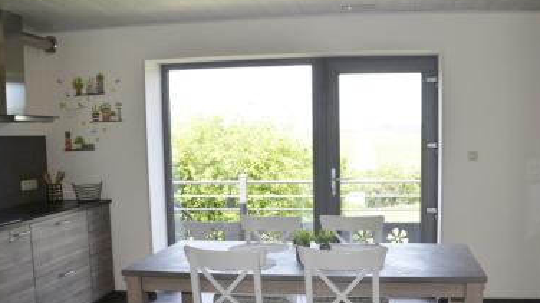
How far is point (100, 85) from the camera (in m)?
4.652
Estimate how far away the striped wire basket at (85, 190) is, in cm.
466.4
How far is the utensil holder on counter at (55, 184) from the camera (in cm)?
466.4
